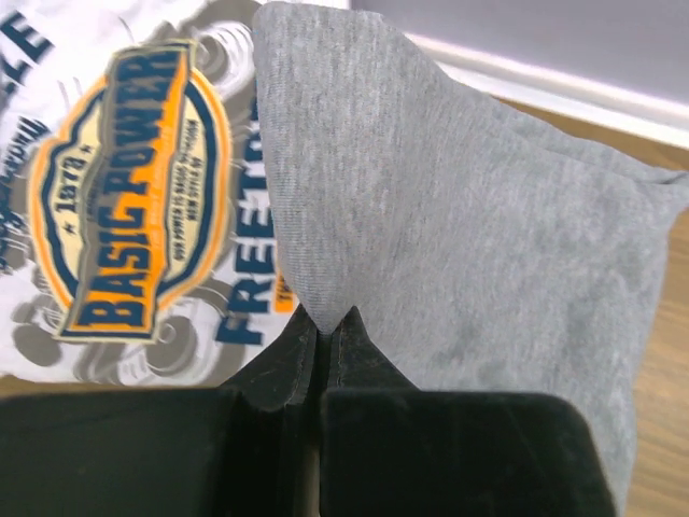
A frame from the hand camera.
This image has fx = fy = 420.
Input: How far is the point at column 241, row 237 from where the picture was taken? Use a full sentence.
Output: Seen from the camera, the point at column 241, row 237 lies at a depth of 23.5 centimeters.
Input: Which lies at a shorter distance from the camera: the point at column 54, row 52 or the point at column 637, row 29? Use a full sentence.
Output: Of the two, the point at column 54, row 52 and the point at column 637, row 29, the one nearest the camera is the point at column 637, row 29.
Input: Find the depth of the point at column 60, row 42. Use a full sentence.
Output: The point at column 60, row 42 sits 26.0 centimeters from the camera.
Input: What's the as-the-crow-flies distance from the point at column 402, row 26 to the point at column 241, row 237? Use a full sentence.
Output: Between the point at column 402, row 26 and the point at column 241, row 237, the distance is 15.4 centimeters.
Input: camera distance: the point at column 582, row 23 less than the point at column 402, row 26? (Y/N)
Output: Y
